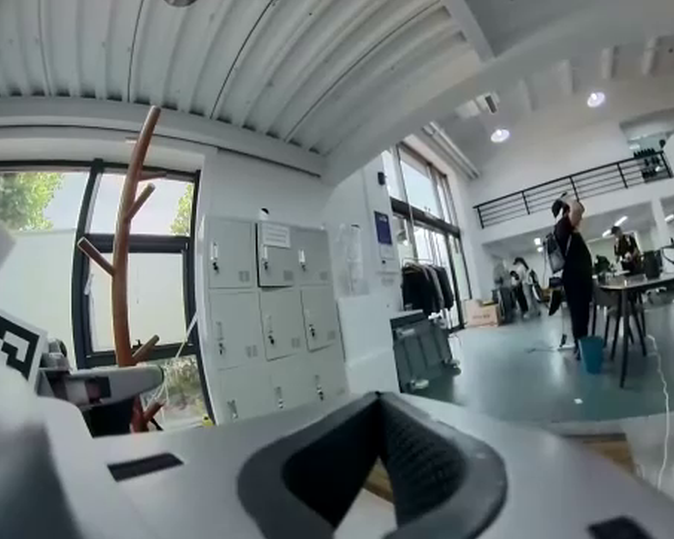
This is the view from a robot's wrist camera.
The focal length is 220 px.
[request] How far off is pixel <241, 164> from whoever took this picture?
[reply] About 199 centimetres
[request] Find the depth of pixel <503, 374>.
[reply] About 173 centimetres
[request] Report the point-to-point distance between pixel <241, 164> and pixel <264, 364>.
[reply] About 173 centimetres
